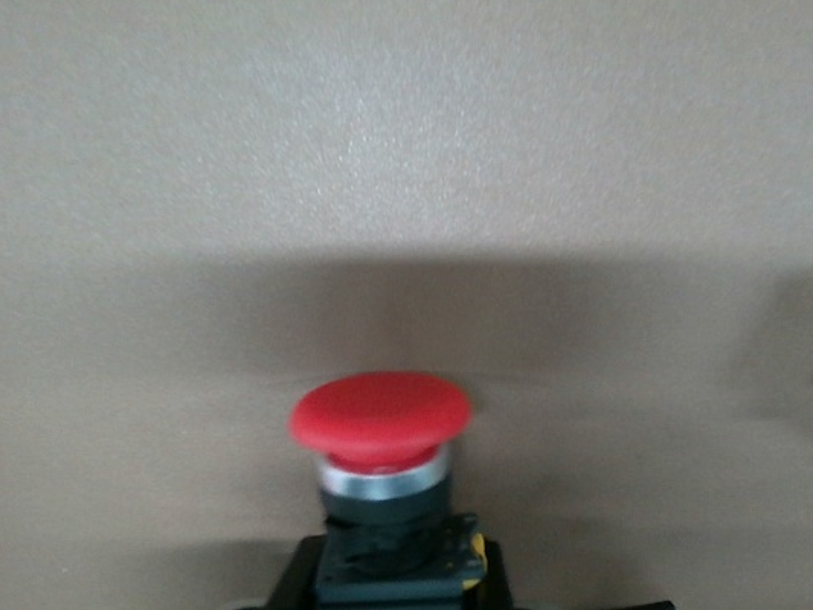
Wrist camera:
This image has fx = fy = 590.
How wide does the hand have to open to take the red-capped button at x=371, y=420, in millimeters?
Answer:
About 38 millimeters, judging by the image.
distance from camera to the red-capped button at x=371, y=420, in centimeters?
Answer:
Depth: 12.2 centimeters.
